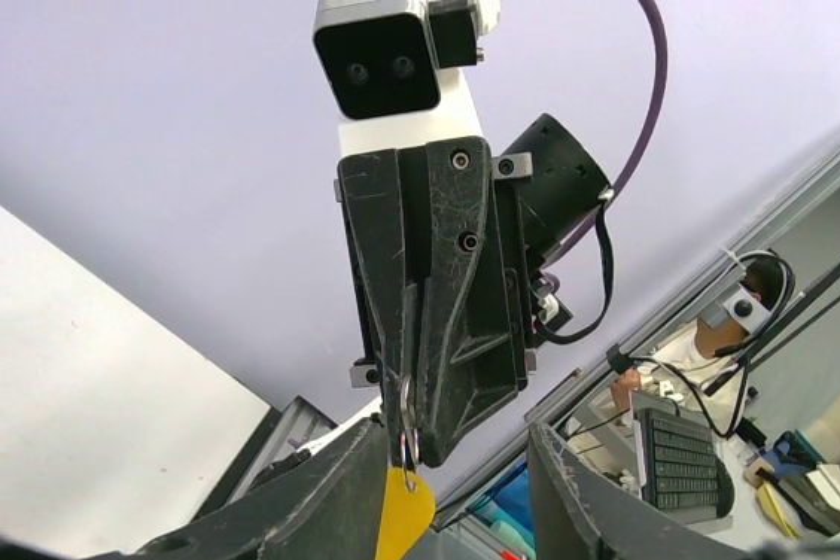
required lateral move for the yellow tag at [408, 510]	left
